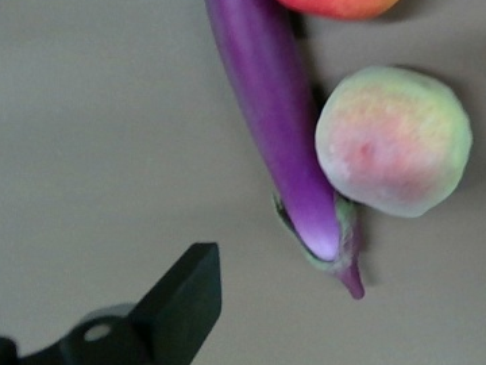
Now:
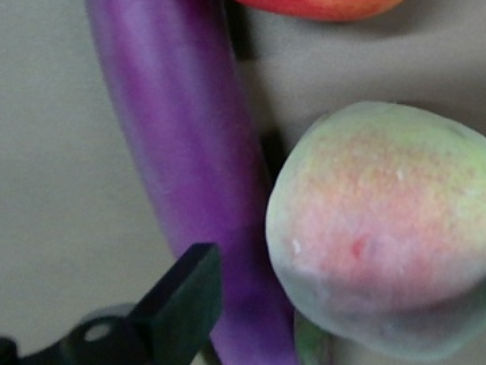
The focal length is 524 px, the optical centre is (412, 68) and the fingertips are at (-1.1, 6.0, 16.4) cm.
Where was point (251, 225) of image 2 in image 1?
[307, 139]
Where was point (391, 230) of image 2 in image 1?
[382, 140]
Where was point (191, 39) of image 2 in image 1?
[268, 31]
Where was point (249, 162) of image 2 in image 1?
[305, 102]
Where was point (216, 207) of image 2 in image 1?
[286, 129]
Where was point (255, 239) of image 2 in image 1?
[309, 148]
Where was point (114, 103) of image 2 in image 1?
[225, 69]
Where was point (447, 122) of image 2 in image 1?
[423, 78]
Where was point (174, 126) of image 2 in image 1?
[261, 82]
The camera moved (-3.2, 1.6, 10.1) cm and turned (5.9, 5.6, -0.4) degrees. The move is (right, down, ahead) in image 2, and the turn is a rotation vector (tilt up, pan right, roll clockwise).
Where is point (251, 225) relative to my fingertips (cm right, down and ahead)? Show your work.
Match in image 1: (307, 139)
Lens distortion: small
Corrected for the turn = (307, 139) rotated by (-5.9, -5.6, 0.4) degrees = (249, 197)
Parallax in y = 197 − 225 = -28 px
Pixels from centre = 197 − 68 = 129 px
Depth = (focal length × move down − pixels from centre × move ahead) ÷ parallax = (524 × 1.6 − 129 × 10.1) ÷ (-28) = (838.4 − 1302.9) ÷ (-28) = -464.5 ÷ (-28) = 16.6 cm
Right of the camera = (x − centre x) × depth ÷ focal length = (251 − 412) × 16.6 ÷ 524 = -5.1 cm
Down from the camera = (y − centre y) × depth ÷ focal length = (225 − 68) × 16.6 ÷ 524 = 5.0 cm
From the fingertips = (right, down, depth) − fingertips = (-5.1, 5.0, 16.6) − (-1.1, 6.0, 16.4) = (-4.0, -1.0, 0.2) cm
Between the fingers? maybe
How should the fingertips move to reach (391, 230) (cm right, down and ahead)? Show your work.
Match in image 1: (382, 140)
Lens distortion: small
Corrected for the turn = (382, 140) rotated by (-5.9, -5.6, 0.4) degrees = (328, 197)
Parallax in x = 328 − 391 = -63 px
Pixels from centre = 328 − 412 = -84 px
Depth = (focal length × move right − pixels from centre × move ahead) ÷ parallax = (524 × (-3.2) − (-84) × 10.1) ÷ (-63) = (-1676.8 − (-848.4)) ÷ (-63) = -828.4 ÷ (-63) = 13.1 cm
Right of the camera = (x − centre x) × depth ÷ focal length = (391 − 412) × 13.1 ÷ 524 = -0.5 cm
Down from the camera = (y − centre y) × depth ÷ focal length = (230 − 68) × 13.1 ÷ 524 = 4.0 cm
From the fingertips = (right, down, depth) − fingertips = (-0.5, 4.0, 13.1) − (-1.1, 6.0, 16.4) = (0.6, -2.0, -3.3) cm
Between the fingers? no
